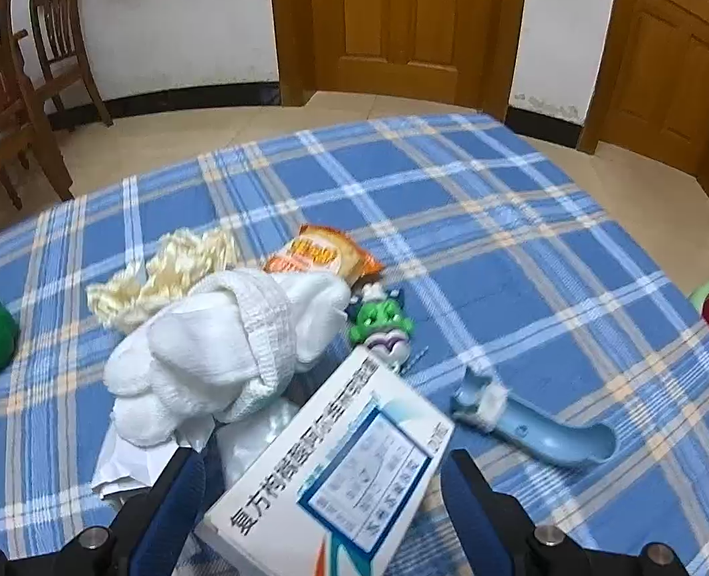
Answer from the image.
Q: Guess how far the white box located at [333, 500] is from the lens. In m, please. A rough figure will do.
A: 0.10 m
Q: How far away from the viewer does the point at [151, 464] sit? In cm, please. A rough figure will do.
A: 11 cm
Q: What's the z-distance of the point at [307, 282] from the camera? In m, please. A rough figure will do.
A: 0.14 m
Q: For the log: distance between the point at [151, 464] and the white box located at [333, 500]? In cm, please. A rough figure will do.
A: 6 cm
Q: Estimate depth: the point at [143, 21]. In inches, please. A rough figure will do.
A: 57 in
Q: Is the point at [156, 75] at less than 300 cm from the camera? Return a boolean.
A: true
